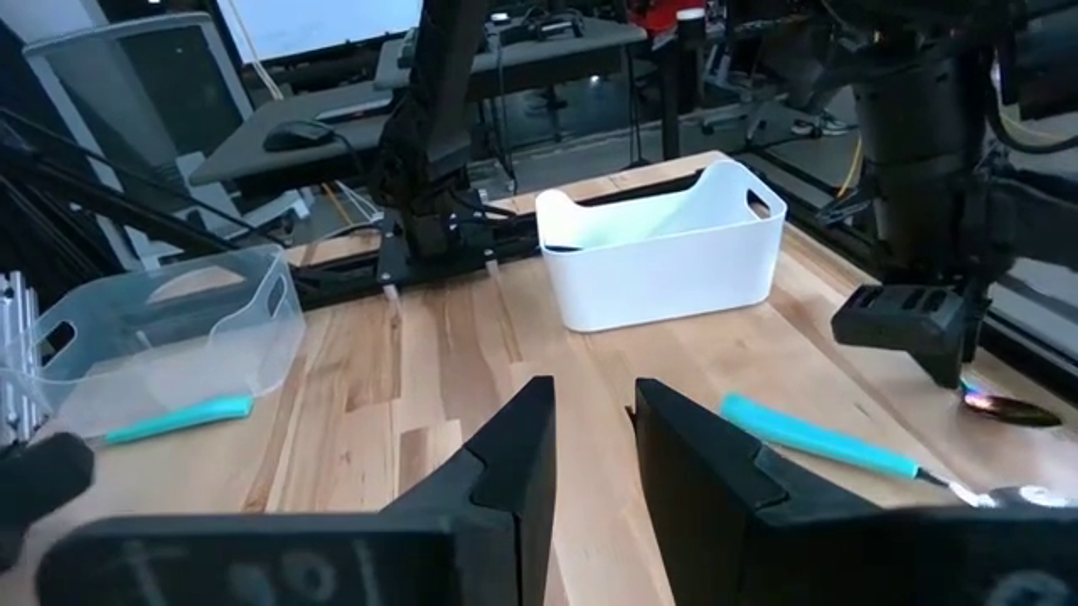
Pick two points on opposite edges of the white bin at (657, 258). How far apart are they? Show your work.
Physical span: about 18.2 cm
Opposite edges: (548, 266), (781, 224)
Apparent span = sqrt((781 - 548)^2 + (266 - 224)^2) = 237 px
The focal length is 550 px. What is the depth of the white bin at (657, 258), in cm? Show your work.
Distance = focal length * physical span / apparent span = 550 * 18.2 / 237 = 42.2 cm
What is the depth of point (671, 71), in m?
2.483
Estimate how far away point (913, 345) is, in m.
0.282
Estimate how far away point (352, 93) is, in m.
1.137
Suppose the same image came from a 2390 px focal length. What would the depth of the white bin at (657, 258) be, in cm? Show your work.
Distance = focal length * physical span / apparent span = 2390 * 18.2 / 237 = 183.5 cm
